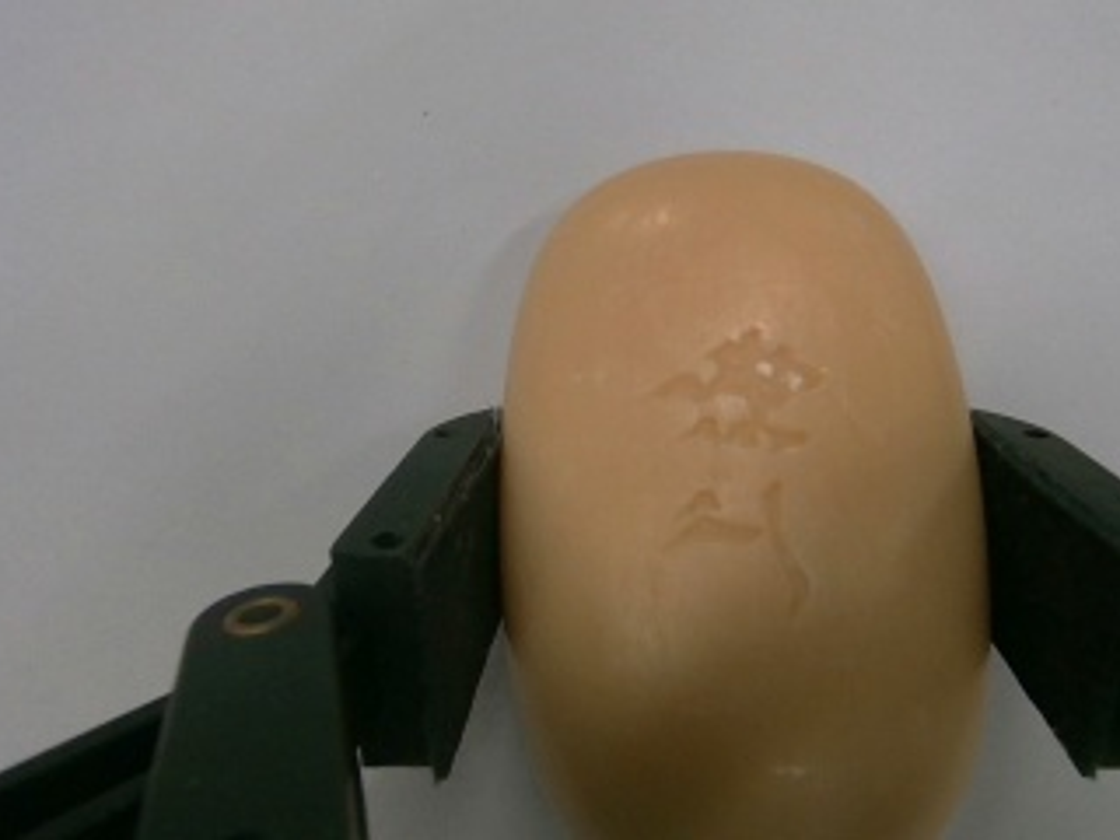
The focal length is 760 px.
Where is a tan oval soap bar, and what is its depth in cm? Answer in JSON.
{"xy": [747, 551], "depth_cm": 7.3}
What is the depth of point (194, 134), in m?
0.12
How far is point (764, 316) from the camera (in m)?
0.08
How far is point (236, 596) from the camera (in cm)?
6.8
